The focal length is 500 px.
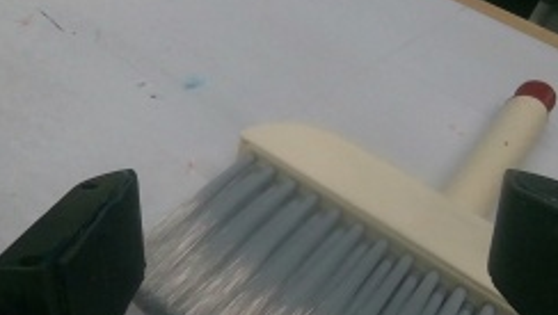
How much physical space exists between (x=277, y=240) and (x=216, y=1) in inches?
8.20

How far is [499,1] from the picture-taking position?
1.630 meters

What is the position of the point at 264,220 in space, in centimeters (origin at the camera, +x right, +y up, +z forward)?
(-0.5, -2.1, 16.7)

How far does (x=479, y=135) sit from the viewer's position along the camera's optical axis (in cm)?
26.6

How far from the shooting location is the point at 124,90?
229 mm

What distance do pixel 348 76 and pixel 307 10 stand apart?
81 millimetres

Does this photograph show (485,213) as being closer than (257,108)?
Yes

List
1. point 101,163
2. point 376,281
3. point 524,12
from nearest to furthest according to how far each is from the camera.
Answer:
1. point 376,281
2. point 101,163
3. point 524,12

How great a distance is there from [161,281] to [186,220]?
24 millimetres

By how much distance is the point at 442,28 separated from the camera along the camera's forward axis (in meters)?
0.369

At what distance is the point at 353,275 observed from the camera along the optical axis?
15.6 cm

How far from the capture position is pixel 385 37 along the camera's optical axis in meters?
0.335

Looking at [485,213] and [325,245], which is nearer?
[325,245]

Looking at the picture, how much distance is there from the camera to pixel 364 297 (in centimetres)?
15.0

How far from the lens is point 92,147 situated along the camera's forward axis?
196 mm

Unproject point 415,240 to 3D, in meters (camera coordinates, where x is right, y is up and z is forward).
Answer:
(0.045, -0.028, 0.162)

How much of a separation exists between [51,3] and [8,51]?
54mm

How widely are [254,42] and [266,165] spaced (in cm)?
12.8

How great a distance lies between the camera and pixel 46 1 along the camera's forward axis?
0.910 feet

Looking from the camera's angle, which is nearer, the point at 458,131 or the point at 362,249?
the point at 362,249

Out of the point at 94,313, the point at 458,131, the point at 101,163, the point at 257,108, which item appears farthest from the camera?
the point at 458,131

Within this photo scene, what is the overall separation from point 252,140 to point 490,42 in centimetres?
25.7

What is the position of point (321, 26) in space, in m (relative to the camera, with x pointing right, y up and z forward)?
(0.027, 0.085, 0.328)
